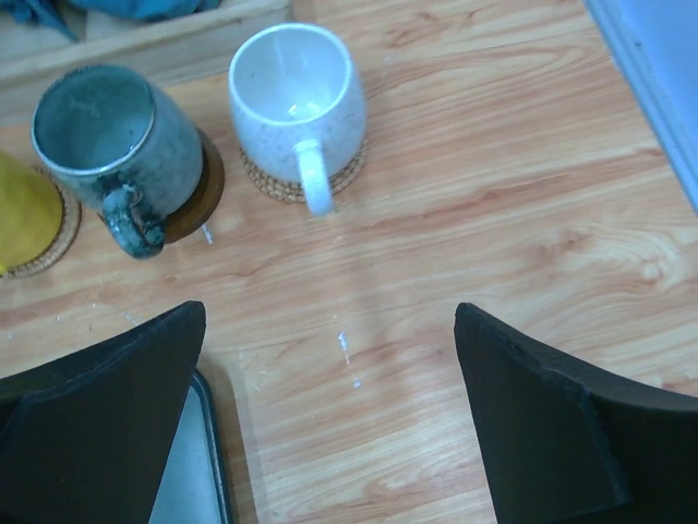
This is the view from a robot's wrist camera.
> Say the yellow cup located at (x=29, y=201) is blown rightward. Does it drift toward the edge or the middle of the image?
The middle.
> Suppose a gust pushed the yellow cup located at (x=29, y=201) leftward in the camera's view. Would that bring it nearer to the white cup located at (x=295, y=82) side to side?
No.
